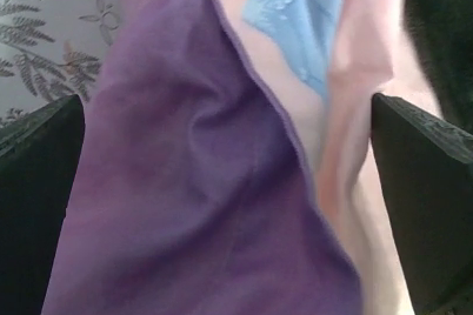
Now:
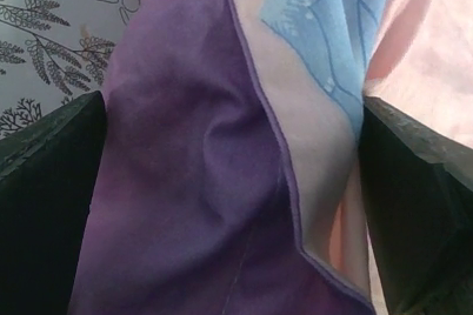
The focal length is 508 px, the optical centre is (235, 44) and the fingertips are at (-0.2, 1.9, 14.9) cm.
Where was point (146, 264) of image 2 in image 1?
[140, 245]
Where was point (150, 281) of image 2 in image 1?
[143, 258]
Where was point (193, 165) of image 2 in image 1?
[179, 156]
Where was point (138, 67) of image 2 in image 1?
[127, 69]
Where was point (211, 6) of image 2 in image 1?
[192, 14]
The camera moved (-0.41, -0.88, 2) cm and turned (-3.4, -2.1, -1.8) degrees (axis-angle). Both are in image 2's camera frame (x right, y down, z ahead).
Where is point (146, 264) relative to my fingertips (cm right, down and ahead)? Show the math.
In image 1: (140, 245)
Lens distortion: small
Corrected for the turn = (140, 245) rotated by (3.4, 2.1, 1.8) degrees = (155, 207)
Shift in y = 207 - 264 = -57 px
Pixels from centre = 207 - 44 = 163 px
Depth = (focal length × move down - pixels from centre × move ahead) / shift = (508 × (-0.88) - 163 × 2) / (-57) = (-447.04 - 326) / (-57) = -773.04 / (-57) = 13.6 cm
Right of the camera = (x - centre x) × depth / focal length = (146 - 235) × 13.6 / 508 = -2.4 cm
Down from the camera = (y - centre y) × depth / focal length = (264 - 44) × 13.6 / 508 = 5.9 cm
From the fingertips = (right, down, depth) - fingertips = (-2.4, 5.9, 13.6) - (-0.2, 1.9, 14.9) = (-2.2, 4.0, -1.3) cm
Between the fingers? maybe
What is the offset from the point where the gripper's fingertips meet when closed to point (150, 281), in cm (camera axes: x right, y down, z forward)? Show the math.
In image 1: (143, 258)
Lens distortion: small
Corrected for the turn = (143, 258) rotated by (3.4, 2.1, 1.8) degrees = (158, 220)
Shift in y = 220 - 281 = -61 px
Pixels from centre = 220 - 44 = 176 px
Depth = (focal length × move down - pixels from centre × move ahead) / shift = (508 × (-0.88) - 176 × 2) / (-61) = (-447.04 - 352) / (-61) = -799.04 / (-61) = 13.1 cm
Right of the camera = (x - centre x) × depth / focal length = (150 - 235) × 13.1 / 508 = -2.2 cm
Down from the camera = (y - centre y) × depth / focal length = (281 - 44) × 13.1 / 508 = 6.1 cm
From the fingertips = (right, down, depth) - fingertips = (-2.2, 6.1, 13.1) - (-0.2, 1.9, 14.9) = (-2.0, 4.2, -1.8) cm
Between the fingers? maybe
